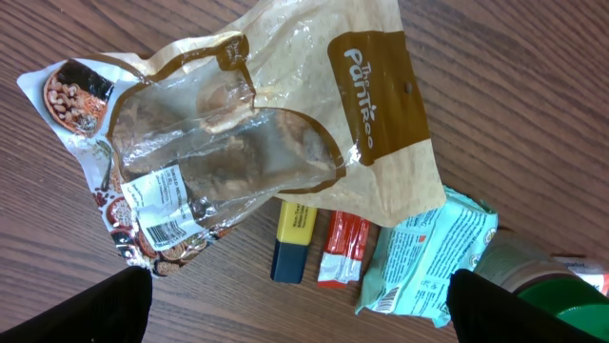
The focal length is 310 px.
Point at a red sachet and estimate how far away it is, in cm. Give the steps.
Location: (343, 250)
Opposite edges: (325, 248), (362, 256)
Size in the image = √((362 - 325)² + (256 - 248)²) = 38 px
Physical size ≈ 2.9 cm
Depth = focal length · physical size / size in the image = 310 · 2.9 / 38 = 23.7 cm
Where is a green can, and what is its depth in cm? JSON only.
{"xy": [546, 280], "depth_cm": 18.2}
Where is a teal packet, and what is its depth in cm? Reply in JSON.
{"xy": [429, 262], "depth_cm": 21.8}
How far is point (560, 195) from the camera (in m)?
0.23
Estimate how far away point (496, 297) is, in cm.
7.3
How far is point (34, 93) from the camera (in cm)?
16.2
